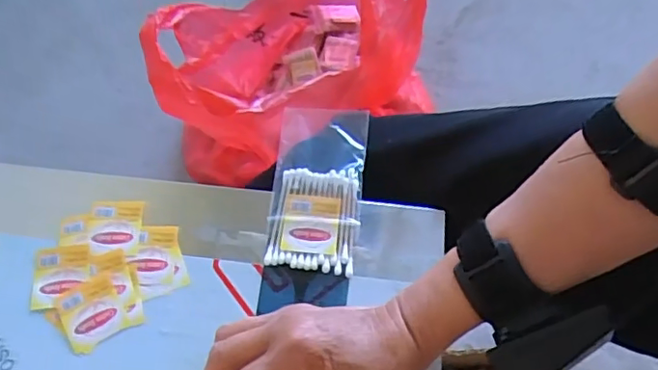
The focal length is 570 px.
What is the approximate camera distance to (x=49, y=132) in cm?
100.9

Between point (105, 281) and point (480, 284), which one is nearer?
point (480, 284)

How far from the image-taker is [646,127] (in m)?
0.287

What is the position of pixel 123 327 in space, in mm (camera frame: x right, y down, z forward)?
(-138, 95, 376)

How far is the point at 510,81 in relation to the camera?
1.064 meters

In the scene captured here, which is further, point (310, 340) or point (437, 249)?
point (437, 249)

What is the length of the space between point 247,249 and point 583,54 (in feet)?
2.980

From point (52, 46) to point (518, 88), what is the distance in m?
0.908

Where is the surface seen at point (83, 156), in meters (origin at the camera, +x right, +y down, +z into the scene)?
(-0.426, -0.049, 0.978)

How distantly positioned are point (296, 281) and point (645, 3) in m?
1.051

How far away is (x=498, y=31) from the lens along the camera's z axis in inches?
43.09

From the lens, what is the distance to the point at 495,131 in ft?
1.383

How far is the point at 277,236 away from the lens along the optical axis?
0.403 metres

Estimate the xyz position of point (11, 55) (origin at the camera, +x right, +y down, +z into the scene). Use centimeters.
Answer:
(-62.5, -25.5, 110.9)

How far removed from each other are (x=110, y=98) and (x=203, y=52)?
31.3cm

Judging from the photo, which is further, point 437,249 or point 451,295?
point 437,249

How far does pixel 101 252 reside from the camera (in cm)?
39.7

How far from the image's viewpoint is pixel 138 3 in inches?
46.15

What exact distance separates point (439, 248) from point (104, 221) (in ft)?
0.793

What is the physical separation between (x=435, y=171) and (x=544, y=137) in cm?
7.8

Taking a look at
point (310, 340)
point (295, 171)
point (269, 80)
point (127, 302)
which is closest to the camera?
point (310, 340)

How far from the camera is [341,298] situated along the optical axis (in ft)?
1.265

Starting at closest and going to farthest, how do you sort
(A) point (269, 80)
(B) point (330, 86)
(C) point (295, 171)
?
(C) point (295, 171), (B) point (330, 86), (A) point (269, 80)
